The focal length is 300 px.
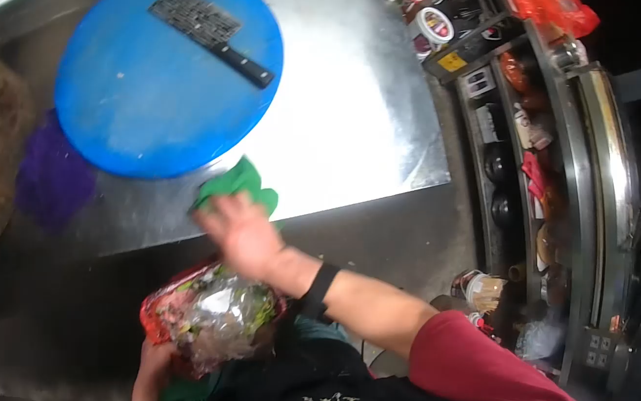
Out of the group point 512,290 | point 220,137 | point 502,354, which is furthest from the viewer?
point 512,290

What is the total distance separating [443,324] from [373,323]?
0.09m

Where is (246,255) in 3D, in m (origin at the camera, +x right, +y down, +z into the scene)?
(-0.102, 0.075, 0.398)

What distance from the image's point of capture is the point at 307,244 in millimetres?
1384

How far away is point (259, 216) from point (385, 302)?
0.21 m

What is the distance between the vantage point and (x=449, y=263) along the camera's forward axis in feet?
5.40

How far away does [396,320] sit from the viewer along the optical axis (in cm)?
34.0

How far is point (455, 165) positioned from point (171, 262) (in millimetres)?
1817

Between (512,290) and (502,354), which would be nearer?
(502,354)

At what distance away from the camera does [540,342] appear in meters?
1.21

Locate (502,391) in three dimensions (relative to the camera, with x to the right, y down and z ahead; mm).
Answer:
(147, 152, 171)

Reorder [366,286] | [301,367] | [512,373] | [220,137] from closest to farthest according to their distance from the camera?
[512,373], [366,286], [220,137], [301,367]

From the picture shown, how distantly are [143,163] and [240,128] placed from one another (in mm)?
164

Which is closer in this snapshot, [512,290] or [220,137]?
[220,137]

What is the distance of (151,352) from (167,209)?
0.26 meters

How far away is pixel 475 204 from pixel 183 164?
1.65 metres

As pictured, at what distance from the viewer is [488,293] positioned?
149.3cm

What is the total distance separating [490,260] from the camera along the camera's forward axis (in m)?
1.55

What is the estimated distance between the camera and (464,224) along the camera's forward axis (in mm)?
1720

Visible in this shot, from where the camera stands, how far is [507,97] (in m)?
1.27

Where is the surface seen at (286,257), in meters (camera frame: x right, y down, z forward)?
(-0.047, 0.078, 0.407)

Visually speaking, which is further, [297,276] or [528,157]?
[528,157]

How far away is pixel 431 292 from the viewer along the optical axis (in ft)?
5.22
